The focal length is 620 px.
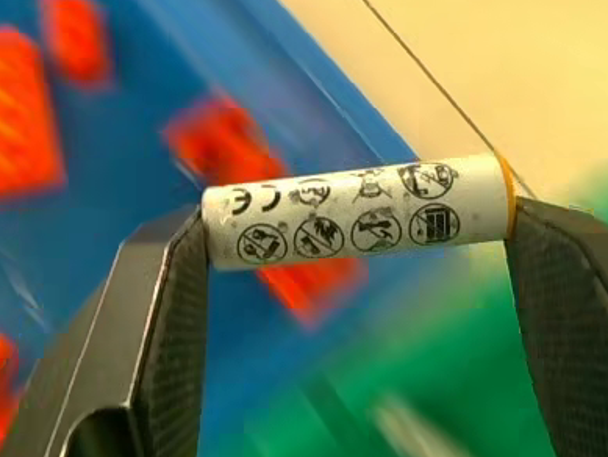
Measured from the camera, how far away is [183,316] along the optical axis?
0.247ft

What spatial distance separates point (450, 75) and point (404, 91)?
0.025 meters

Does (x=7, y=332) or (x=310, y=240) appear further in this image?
(x=7, y=332)

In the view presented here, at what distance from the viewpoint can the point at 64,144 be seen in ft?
0.721

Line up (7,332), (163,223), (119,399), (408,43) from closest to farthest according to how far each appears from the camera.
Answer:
(119,399), (163,223), (7,332), (408,43)

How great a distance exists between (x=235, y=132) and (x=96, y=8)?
0.080 m

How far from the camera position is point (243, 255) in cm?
9.7

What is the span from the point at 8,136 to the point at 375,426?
16.0cm

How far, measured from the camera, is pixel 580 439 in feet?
0.250

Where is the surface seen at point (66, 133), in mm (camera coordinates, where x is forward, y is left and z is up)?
(221, 88, 35)

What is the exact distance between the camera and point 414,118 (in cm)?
24.5

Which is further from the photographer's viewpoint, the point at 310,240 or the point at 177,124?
the point at 177,124

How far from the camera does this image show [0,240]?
8.15 inches

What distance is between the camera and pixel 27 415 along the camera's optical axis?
60 millimetres

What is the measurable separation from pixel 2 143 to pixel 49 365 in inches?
7.02

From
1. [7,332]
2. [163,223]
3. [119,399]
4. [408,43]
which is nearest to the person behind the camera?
[119,399]

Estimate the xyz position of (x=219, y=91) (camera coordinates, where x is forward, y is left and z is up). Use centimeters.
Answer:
(23.5, 3.3, 5.3)

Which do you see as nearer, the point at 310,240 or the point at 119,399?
the point at 119,399

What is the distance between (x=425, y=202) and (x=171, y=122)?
0.153m

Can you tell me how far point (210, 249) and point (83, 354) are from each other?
0.034 metres

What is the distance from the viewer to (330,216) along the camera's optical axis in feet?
0.314

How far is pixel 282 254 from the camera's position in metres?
0.098

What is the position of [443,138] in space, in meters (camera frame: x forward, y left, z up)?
(0.243, -0.054, 0.035)
